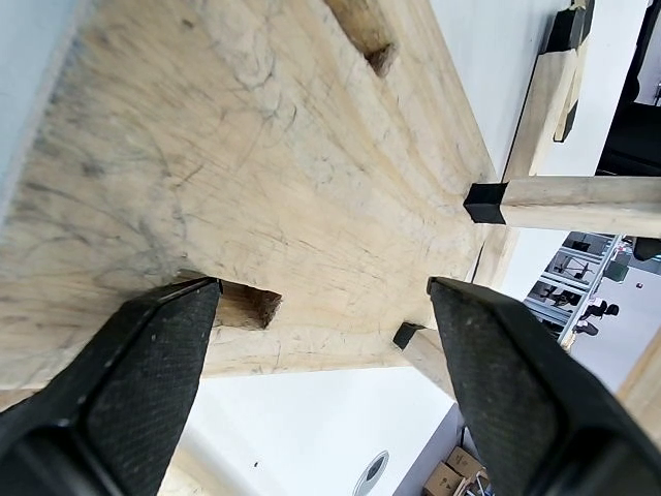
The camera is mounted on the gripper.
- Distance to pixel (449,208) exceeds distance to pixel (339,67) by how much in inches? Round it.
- ~4 in.
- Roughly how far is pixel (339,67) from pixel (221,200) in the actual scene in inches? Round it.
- ~2 in.
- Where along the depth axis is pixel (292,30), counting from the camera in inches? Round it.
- ~3 in.
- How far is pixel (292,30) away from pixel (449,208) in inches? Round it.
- ~6 in.
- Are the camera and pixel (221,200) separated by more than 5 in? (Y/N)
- N.
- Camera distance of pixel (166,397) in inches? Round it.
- ~3 in.
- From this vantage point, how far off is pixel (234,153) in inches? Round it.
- ~3 in.
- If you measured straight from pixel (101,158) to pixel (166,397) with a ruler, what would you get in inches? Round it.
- ~2 in.
